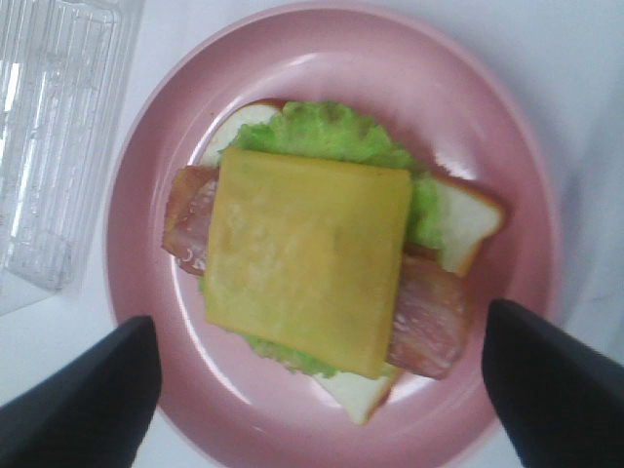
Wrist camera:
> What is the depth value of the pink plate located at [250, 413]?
Roughly 0.239 m
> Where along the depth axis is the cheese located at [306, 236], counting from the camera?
Roughly 0.200 m
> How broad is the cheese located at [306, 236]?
Roughly 0.082 m
